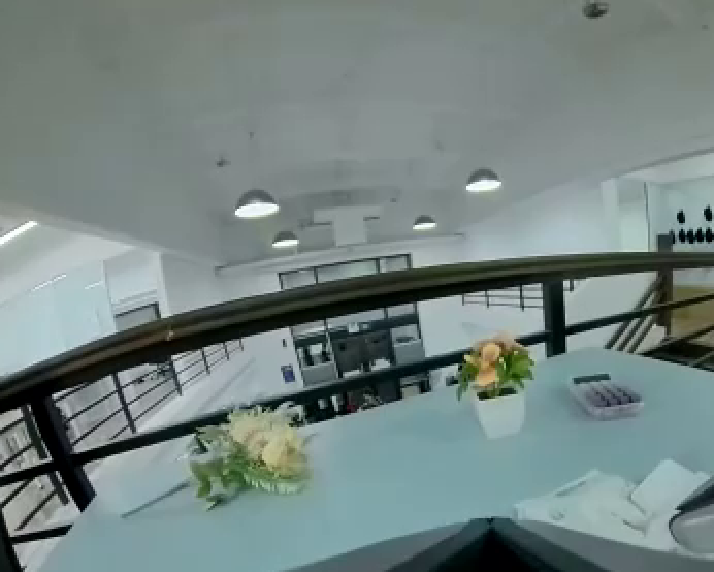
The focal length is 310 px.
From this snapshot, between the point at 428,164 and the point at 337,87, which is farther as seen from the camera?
the point at 428,164

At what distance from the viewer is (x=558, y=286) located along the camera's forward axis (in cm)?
76.6

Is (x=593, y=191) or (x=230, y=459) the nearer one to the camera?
(x=230, y=459)

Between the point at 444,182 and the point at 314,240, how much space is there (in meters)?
2.786

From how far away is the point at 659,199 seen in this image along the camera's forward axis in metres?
3.399

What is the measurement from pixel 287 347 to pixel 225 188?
333.5cm

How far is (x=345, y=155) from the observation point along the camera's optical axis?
16.775 ft

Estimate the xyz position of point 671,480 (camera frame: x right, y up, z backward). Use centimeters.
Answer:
(24.4, -15.2, -12.9)

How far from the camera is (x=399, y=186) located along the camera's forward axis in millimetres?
6208

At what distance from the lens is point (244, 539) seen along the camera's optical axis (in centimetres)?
29.3

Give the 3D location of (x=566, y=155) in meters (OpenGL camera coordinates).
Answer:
(2.607, 1.935, -3.553)

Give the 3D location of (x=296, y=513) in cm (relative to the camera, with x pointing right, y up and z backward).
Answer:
(-9.1, -25.5, -32.3)

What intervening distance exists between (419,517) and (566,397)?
0.346 meters

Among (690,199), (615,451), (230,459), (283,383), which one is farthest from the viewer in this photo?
(283,383)

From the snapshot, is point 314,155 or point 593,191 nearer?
point 593,191

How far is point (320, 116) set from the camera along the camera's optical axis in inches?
162.59

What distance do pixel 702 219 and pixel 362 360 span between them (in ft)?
24.328

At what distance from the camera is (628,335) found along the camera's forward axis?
2.371 meters

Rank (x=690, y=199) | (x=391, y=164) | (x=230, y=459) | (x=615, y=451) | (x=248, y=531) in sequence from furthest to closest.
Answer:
(x=391, y=164), (x=690, y=199), (x=230, y=459), (x=248, y=531), (x=615, y=451)

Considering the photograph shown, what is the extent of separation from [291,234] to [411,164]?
2.545 meters

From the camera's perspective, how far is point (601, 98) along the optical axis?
2780 millimetres

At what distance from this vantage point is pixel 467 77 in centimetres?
343.1

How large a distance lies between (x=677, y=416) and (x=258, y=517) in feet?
1.942
